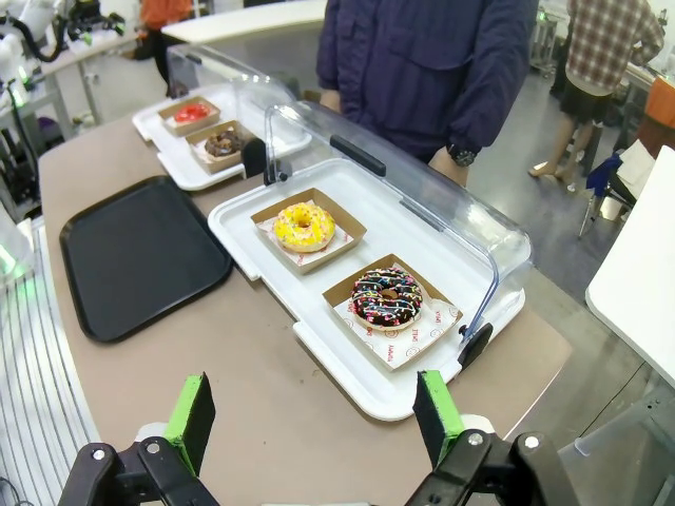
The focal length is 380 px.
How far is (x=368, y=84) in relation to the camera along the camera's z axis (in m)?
0.787

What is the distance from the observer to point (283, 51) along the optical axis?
1591 mm

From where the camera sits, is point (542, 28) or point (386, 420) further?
point (542, 28)

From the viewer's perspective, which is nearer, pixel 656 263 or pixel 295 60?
pixel 656 263

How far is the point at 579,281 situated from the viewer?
1687 millimetres

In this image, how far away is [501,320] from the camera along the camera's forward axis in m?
0.483

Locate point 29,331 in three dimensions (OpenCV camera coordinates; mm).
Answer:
(-646, 148, 601)

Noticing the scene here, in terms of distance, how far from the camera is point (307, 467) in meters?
0.375

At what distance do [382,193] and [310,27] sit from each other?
48.12 inches

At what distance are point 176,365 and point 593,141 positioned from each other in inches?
105.19

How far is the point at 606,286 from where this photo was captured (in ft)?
1.843

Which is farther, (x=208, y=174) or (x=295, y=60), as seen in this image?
(x=295, y=60)

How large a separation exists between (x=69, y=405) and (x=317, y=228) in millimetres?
535

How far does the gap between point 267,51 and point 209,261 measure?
135.1cm

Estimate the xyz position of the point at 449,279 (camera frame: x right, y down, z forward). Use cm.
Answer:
(16.9, 2.9, 56.0)

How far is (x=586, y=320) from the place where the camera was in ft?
4.969

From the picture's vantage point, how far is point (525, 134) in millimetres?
2747

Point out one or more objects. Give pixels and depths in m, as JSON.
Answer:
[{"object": "tray", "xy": [138, 254], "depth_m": 0.581}, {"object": "donut", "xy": [304, 226], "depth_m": 0.596}]
